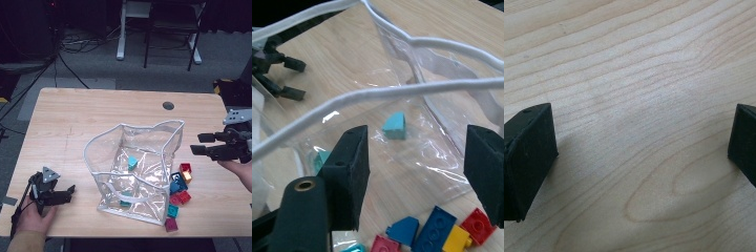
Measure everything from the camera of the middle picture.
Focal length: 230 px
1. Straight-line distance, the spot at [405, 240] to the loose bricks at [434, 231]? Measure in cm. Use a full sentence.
The spot at [405, 240] and the loose bricks at [434, 231] are 4.1 cm apart.
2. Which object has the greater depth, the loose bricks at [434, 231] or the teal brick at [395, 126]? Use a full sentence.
When the loose bricks at [434, 231] and the teal brick at [395, 126] are compared by camera distance, the farther is the teal brick.
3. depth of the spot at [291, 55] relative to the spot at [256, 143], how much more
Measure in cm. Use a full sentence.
The spot at [291, 55] is farther from the camera than the spot at [256, 143] by 27.7 cm.
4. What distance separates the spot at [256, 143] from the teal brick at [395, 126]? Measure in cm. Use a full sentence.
Measured in 3D, the distance from the spot at [256, 143] to the teal brick at [395, 126] is 18.1 cm.
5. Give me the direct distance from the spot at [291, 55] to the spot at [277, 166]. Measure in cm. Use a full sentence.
The real-world distance between the spot at [291, 55] and the spot at [277, 166] is approximately 27.7 cm.
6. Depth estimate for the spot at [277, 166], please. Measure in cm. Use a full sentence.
From the viewpoint of this photo, the spot at [277, 166] is 38.7 cm away.
